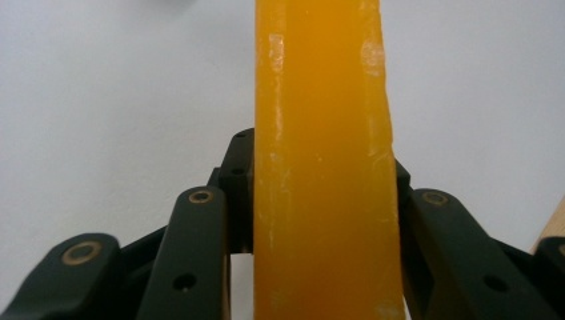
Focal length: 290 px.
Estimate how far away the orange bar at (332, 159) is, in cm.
7.4
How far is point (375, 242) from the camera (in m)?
0.068
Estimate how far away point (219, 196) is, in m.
0.077
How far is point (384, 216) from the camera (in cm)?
7.0
